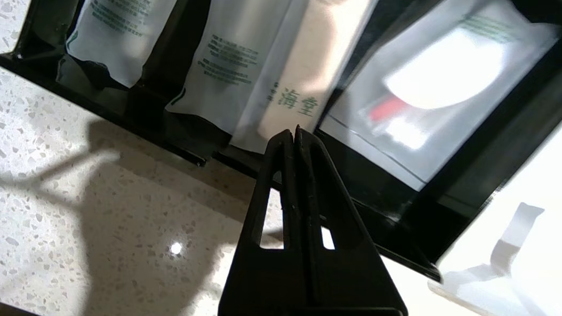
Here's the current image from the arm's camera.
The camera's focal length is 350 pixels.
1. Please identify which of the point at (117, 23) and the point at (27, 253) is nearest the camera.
the point at (117, 23)
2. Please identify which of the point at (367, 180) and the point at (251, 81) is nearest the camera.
the point at (251, 81)
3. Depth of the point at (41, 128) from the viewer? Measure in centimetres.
17.5 centimeters
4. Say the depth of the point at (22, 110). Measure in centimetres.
17.1 centimeters
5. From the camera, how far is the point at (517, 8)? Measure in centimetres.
15.4 centimeters
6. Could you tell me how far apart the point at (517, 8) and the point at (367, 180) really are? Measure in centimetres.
10.2 centimeters
